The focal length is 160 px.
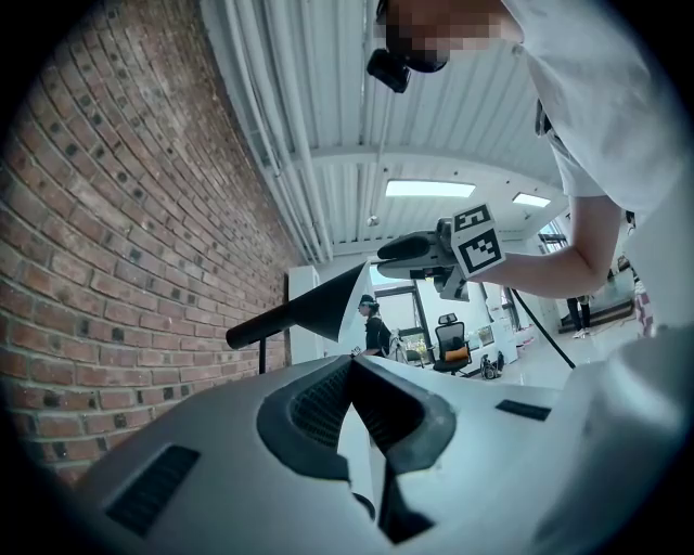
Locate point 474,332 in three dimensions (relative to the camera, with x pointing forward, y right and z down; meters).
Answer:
(2.843, 2.633, 1.183)

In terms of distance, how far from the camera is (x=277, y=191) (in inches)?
58.69

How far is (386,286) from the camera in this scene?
319.8cm

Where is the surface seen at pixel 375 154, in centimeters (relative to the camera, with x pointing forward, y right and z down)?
(139.4, 26.9, -120.2)

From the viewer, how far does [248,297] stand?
958 millimetres

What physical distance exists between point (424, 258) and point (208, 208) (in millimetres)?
939

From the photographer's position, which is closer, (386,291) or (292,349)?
(292,349)

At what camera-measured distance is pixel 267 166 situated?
1.27 m

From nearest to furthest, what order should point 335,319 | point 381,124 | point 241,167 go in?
point 335,319, point 241,167, point 381,124

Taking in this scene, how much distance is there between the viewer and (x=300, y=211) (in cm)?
188.1

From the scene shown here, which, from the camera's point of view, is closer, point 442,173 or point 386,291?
point 442,173

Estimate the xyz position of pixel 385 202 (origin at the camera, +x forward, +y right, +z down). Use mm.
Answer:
(2344, 563, -1125)

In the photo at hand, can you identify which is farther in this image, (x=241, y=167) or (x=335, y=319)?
(x=241, y=167)

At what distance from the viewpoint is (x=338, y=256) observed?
3.16 meters

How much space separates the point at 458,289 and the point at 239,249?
109.4 cm

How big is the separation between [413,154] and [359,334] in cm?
253.1

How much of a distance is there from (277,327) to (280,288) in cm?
136.0

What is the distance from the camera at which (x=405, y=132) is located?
1.34 meters

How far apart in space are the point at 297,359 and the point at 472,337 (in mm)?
3378

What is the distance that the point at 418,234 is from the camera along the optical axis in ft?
0.93

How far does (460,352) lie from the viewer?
6.796ft

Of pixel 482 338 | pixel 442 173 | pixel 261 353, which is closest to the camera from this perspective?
pixel 261 353

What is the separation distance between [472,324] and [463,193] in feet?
8.76
